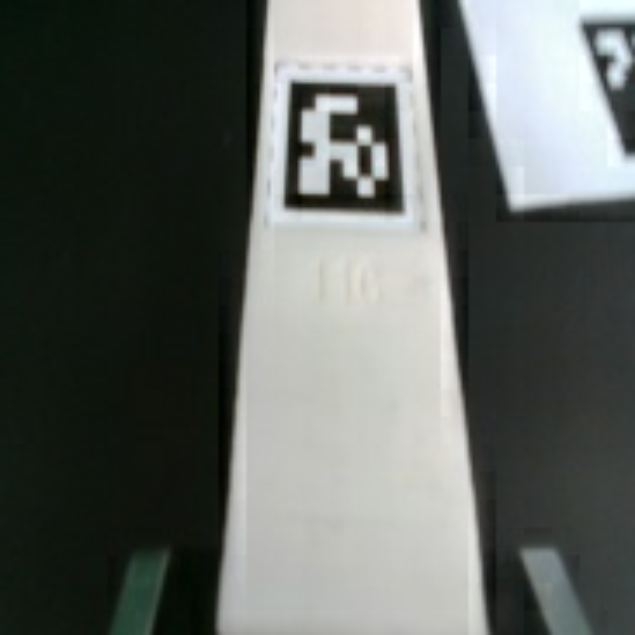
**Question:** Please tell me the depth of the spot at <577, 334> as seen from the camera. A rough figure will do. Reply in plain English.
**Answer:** Roughly 0.20 metres.

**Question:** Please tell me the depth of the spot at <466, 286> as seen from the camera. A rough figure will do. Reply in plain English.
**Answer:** Roughly 0.20 metres.

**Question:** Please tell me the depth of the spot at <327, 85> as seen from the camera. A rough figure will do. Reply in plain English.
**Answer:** Roughly 0.10 metres.

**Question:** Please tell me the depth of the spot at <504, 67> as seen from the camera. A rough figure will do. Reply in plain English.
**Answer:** Roughly 0.24 metres.

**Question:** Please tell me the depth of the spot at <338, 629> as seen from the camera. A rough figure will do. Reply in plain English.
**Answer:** Roughly 0.07 metres.

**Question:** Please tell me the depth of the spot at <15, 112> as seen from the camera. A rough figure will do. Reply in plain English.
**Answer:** Roughly 0.22 metres.

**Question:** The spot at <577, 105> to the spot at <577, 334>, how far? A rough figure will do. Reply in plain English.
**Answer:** Straight line: 0.07 metres.

